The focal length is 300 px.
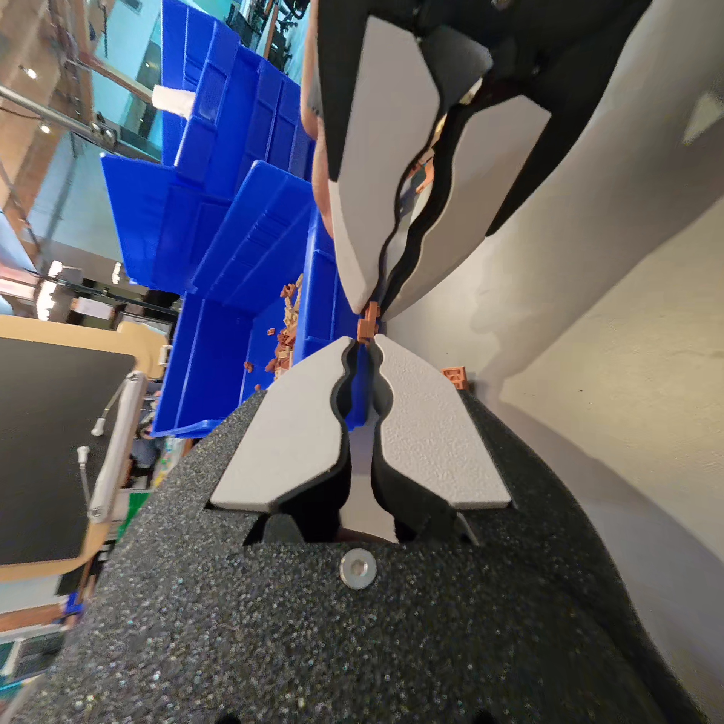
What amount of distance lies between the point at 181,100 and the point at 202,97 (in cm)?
13.6

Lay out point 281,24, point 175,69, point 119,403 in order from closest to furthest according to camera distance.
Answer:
point 175,69
point 119,403
point 281,24

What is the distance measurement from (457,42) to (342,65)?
43 millimetres

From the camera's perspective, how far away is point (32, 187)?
15.895 ft

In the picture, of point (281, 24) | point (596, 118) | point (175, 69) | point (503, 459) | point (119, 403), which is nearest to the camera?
point (503, 459)

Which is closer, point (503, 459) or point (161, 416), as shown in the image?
point (503, 459)

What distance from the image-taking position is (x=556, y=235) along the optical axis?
172 mm

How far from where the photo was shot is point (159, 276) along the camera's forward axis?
0.45 metres

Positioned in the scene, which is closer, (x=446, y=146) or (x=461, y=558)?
(x=461, y=558)

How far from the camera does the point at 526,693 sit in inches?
1.50

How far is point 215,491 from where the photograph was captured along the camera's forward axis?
0.215 ft

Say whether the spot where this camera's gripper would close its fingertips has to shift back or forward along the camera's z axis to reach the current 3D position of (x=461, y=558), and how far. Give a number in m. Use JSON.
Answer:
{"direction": "back", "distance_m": 0.093}

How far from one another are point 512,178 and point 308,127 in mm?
87

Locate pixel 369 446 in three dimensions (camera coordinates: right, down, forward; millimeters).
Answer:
(7, 71, 255)

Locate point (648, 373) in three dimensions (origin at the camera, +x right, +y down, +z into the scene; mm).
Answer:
(122, 5, 129)

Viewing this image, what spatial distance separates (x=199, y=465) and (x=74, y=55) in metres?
7.92

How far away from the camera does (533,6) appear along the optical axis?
0.08m

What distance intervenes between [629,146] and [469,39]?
0.11 m

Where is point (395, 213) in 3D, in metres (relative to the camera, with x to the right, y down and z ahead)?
(0.012, -0.054, 0.111)

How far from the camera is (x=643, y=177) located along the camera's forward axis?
14.6 centimetres

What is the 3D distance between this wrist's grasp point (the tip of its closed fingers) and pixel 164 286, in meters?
0.47

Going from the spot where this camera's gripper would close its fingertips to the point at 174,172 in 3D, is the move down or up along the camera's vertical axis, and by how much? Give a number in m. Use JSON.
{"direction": "up", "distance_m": 0.161}

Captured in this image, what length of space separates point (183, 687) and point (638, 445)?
0.16m

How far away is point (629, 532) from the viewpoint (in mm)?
123

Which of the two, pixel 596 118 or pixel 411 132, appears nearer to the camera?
pixel 411 132

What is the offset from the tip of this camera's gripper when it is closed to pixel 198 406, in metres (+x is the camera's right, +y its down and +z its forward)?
(-0.226, 0.071, 0.277)

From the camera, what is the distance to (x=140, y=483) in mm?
3935
